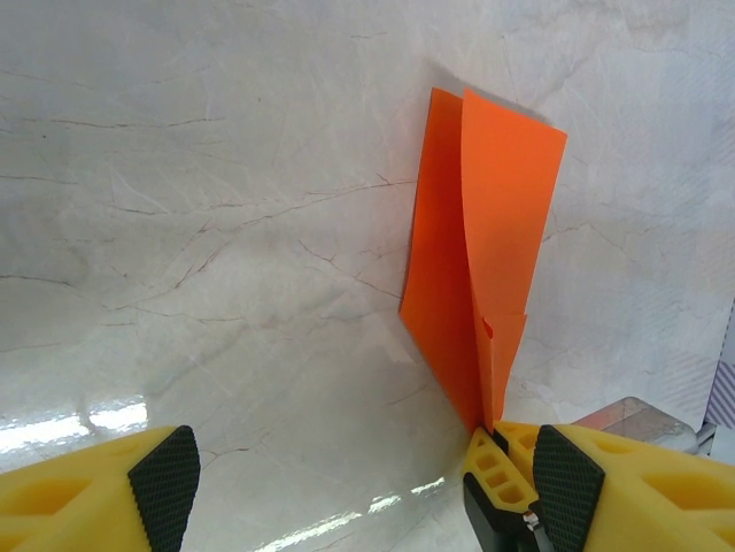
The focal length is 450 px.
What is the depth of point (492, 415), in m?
0.243
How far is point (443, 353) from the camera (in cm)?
22.2
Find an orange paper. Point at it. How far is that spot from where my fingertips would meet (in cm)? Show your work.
Where the fingertips would meet: pixel (364, 448), depth ≈ 9.3 cm
Orange paper: pixel (490, 160), depth ≈ 21.2 cm
Forward = object depth - fingertip depth = 21.2 - 9.3 = 11.9 cm
Right of the fingertips ≈ 6.1 cm
Down from the fingertips ≈ -9.0 cm
Total distance = sqrt(forward^2 + right^2 + down^2) = sqrt(11.9^2 + 6.1^2 + (-9.0)^2) = 16.1 cm
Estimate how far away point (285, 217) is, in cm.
15.6
